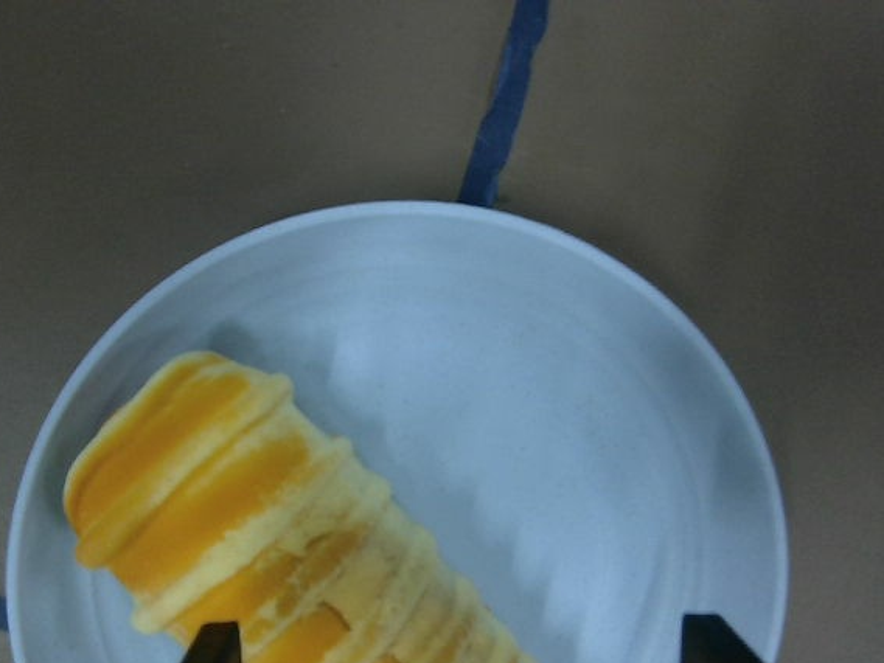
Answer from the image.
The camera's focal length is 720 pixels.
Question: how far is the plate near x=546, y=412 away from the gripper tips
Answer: 2.7 in.

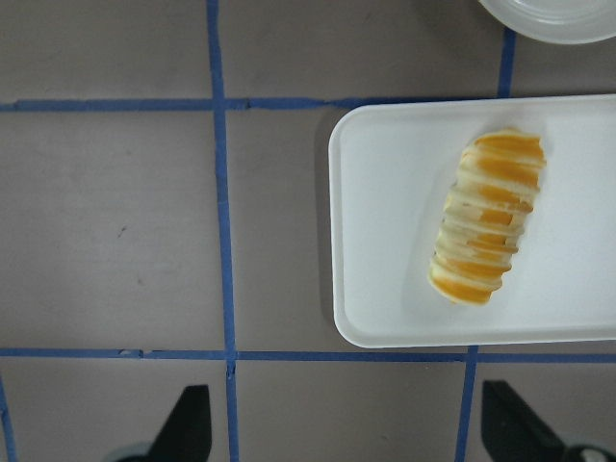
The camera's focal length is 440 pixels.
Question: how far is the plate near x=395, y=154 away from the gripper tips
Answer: 10.2 in.

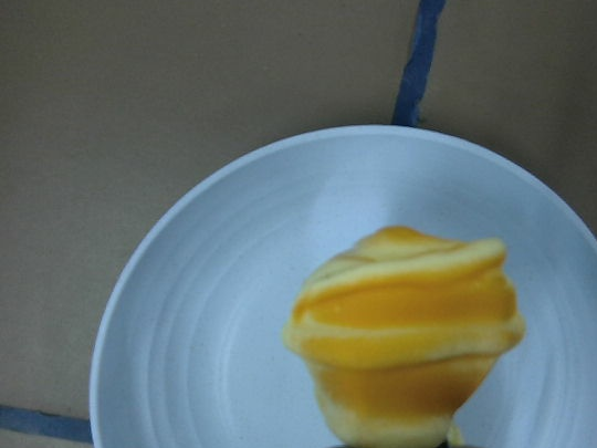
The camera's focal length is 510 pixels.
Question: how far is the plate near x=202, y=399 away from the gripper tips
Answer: 3.4 in.

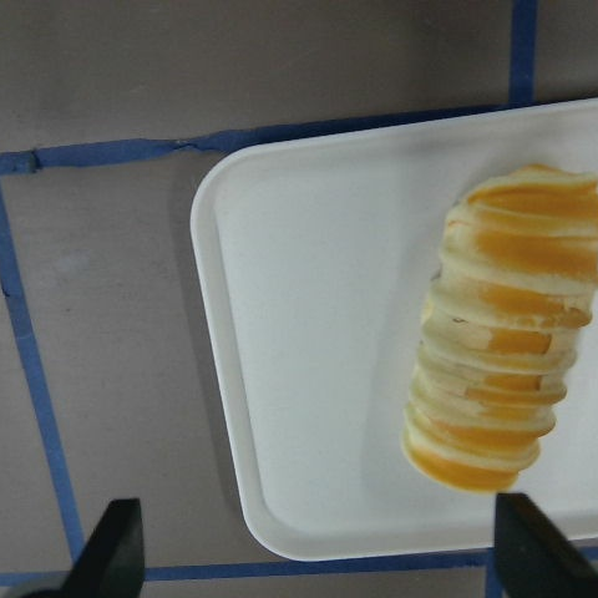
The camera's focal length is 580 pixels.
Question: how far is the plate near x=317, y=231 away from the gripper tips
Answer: 5.4 in.

